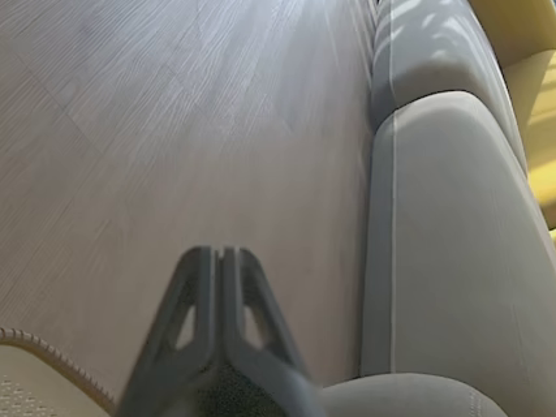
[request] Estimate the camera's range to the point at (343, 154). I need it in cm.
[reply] That's 167.3cm.
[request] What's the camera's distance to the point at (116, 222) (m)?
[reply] It's about 0.815m away.
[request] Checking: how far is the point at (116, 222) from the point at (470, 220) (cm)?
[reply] Estimated: 77.9cm.
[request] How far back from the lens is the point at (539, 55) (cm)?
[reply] 281.8cm from the camera.
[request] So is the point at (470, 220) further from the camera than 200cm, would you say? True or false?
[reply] False
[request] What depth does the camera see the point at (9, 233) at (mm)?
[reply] 657mm from the camera.
